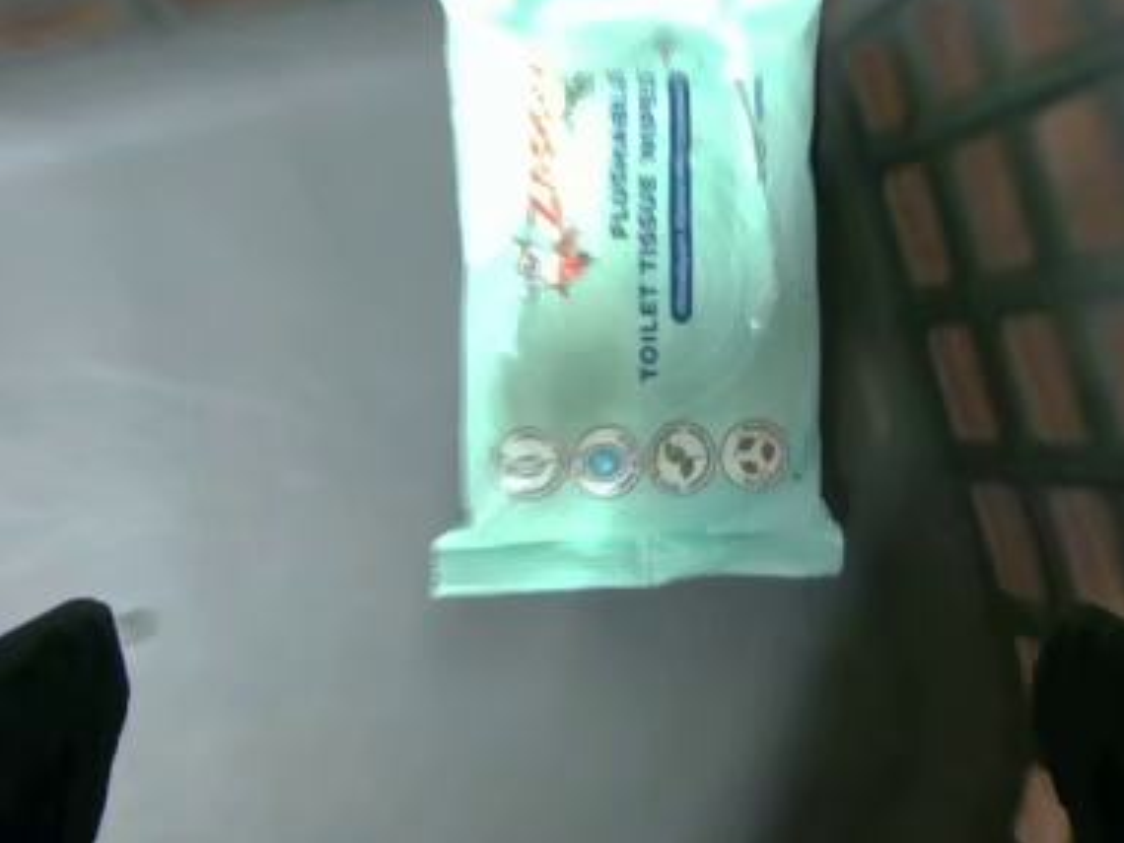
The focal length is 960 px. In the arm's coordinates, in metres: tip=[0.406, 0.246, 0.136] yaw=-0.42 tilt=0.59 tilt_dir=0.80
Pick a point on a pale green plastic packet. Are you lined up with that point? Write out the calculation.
Pale green plastic packet: at (634, 78)
Where the gripper would land: (454, 527)
Error right in the image ≈ 0.034 m
Error up in the image ≈ 0.093 m
Image right, in the arm's axes = (cos(yaw), sin(yaw)) = (cos(-0.42), sin(-0.42)) = (0.913, -0.408)
Image up, in the arm's axes = (-sin(yaw), cos(yaw)) = (0.408, 0.913)
Move = error right * image right + error up * image up = 0.034 * (0.913, -0.408) + 0.093 * (0.408, 0.913) = (0.069, 0.071) m
Goal = tip + move = (0.406, 0.246) + (0.069, 0.071) = (0.475, 0.317) m
Length of the move = sqrt(0.069^2 + 0.071^2) = 0.099 m
Lined up (within 0.02 m)? 0.099 >= 0.02, so no
